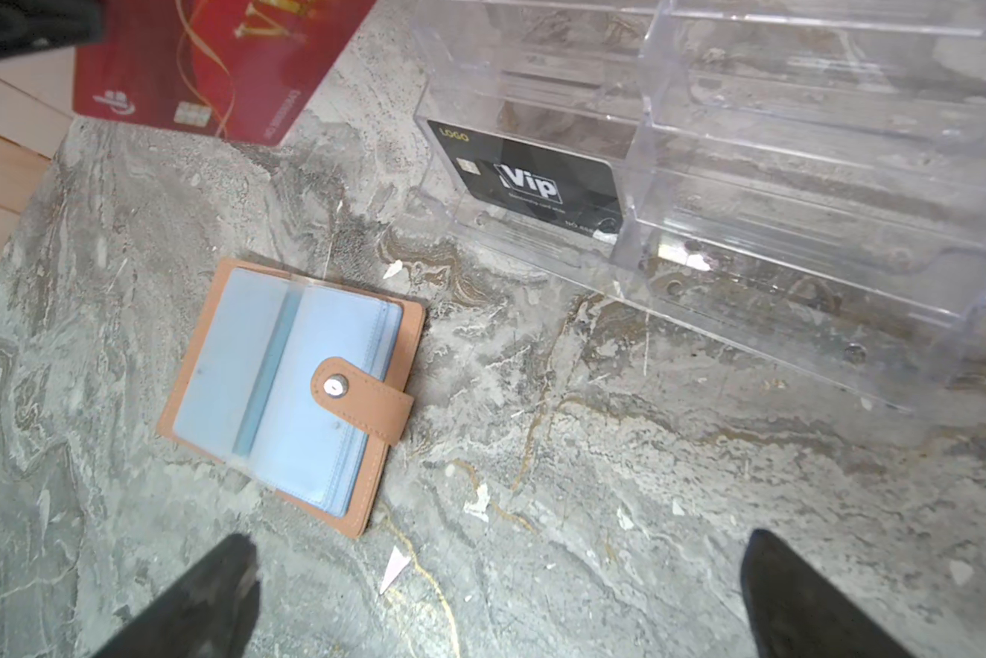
Is it false that the card holder at (x=285, y=331) sits left of the photo's centre?
Answer:
no
Of right or left, which half of the picture lacks the card holder at (x=285, y=331)?
Answer:
right
